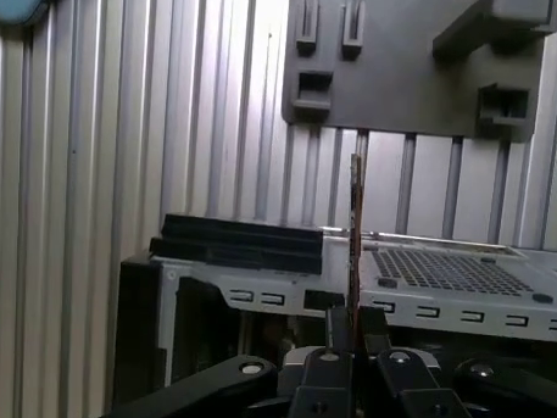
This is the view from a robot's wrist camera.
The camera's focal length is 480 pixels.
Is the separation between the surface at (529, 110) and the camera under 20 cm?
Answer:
No
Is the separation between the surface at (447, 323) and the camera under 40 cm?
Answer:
Yes
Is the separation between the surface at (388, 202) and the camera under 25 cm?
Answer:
No
